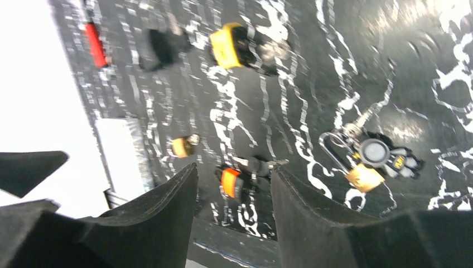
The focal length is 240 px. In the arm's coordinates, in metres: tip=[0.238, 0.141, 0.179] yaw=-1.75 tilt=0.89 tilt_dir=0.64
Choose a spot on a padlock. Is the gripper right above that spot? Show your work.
Padlock: pixel (365, 178)
Spot straight below the gripper: (331, 119)
Error right in the picture ≈ 0.044 m
Error up in the picture ≈ -0.054 m
Picture right, in the arm's axes = (cos(yaw), sin(yaw)) = (cos(-1.75), sin(-1.75)) = (-0.178, -0.984)
Picture up, in the arm's axes = (-sin(yaw), cos(yaw)) = (0.984, -0.178)
Move = error right × picture right + error up × picture up = 0.044 × (-0.178, -0.984) + (-0.054) × (0.984, -0.178) = (-0.061, -0.034) m
New position = tip + move = (0.238, 0.141) + (-0.061, -0.034) = (0.177, 0.107) m
Distance to move = √((-0.061)² + (-0.034)²) = 0.070 m
Lined up (within 0.02 m)? 0.070 ≥ 0.02, so no
